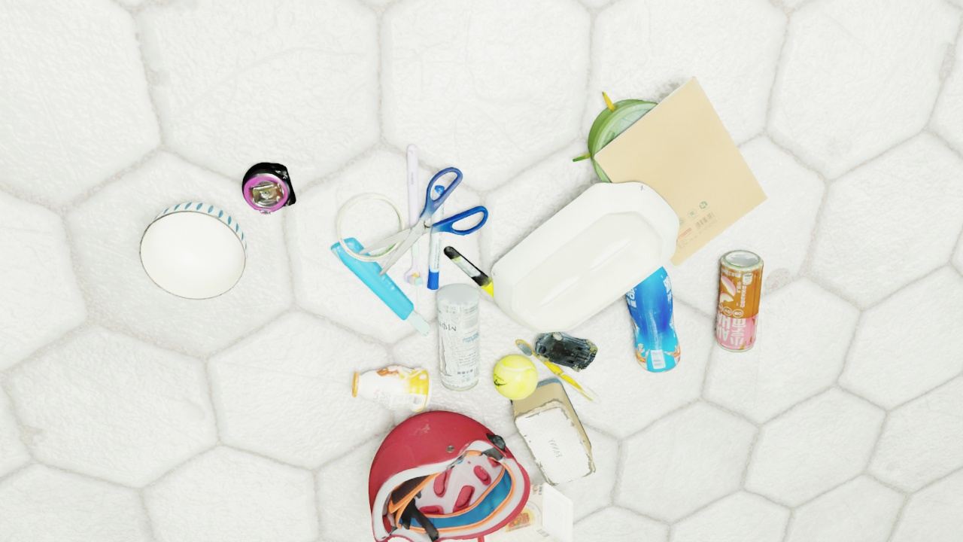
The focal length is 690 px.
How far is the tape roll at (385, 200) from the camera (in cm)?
86.5
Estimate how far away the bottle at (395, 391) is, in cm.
97.0
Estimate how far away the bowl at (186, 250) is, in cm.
81.8
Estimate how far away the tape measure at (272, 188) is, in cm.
81.4
